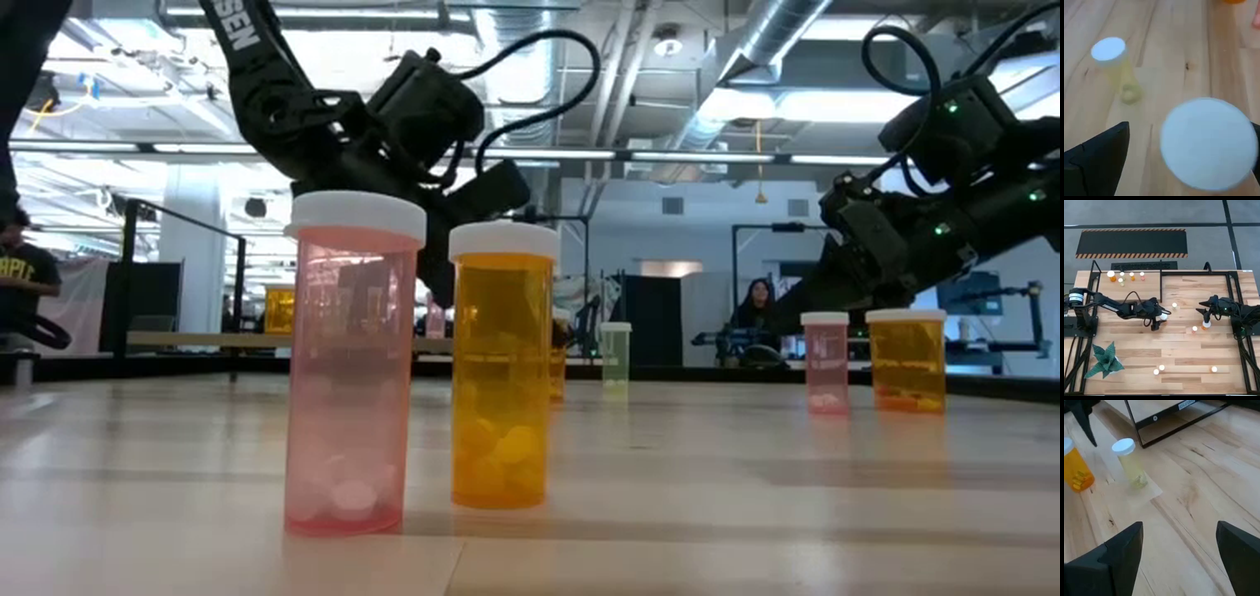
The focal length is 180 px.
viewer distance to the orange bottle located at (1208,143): 3 inches
